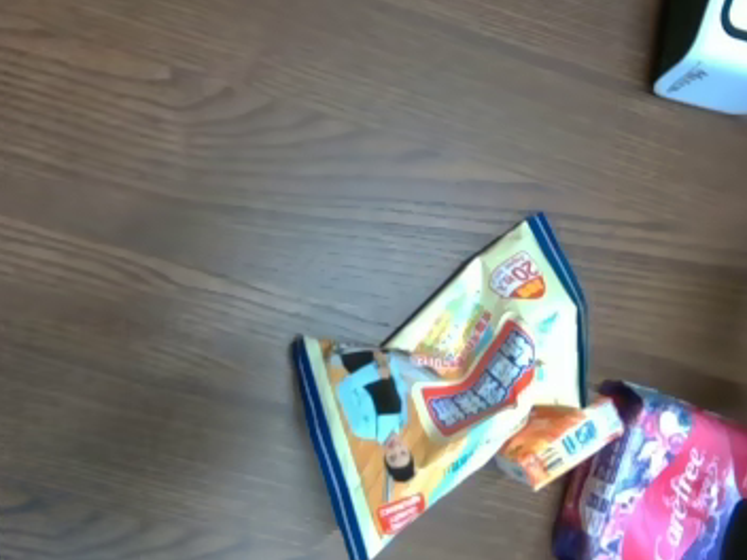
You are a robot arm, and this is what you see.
Prompt: If air were blown at the red-and-purple pack from the photo's middle outward, which way would the red-and-purple pack be pushed, right or left?
Response: Right.

Prompt: Sweeping the yellow packet at pixel <421, 401> farther from the red-and-purple pack: fingers go on which side of the yellow packet at pixel <421, 401>, right or left, in the camera view?
Response: Right.

Prompt: In the camera image, does the yellow packet at pixel <421, 401> fail to be on the gripper's left?
Response: Yes.

